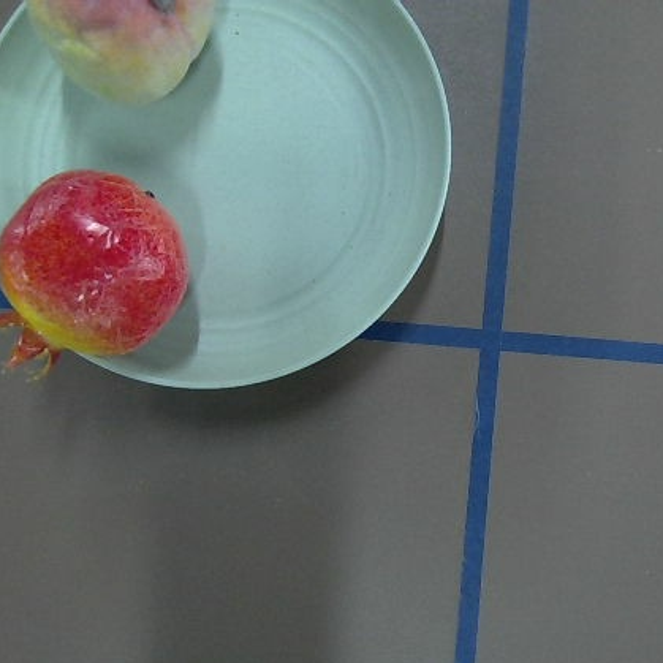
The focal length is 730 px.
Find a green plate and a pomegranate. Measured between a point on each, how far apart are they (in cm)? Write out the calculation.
Green plate: pixel (296, 154), depth ≈ 37.3 cm
Pomegranate: pixel (92, 265), depth ≈ 29.6 cm
Difference across the image ≈ 9.9 cm
Depth difference = 37.3 − 29.6 = 7.7 cm
Distance = √(difference across the image² + depth difference²) = √(9.9² + 7.7²) = 12.5 cm
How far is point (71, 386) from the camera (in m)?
0.371
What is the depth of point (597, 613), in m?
0.368
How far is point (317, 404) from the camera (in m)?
0.372
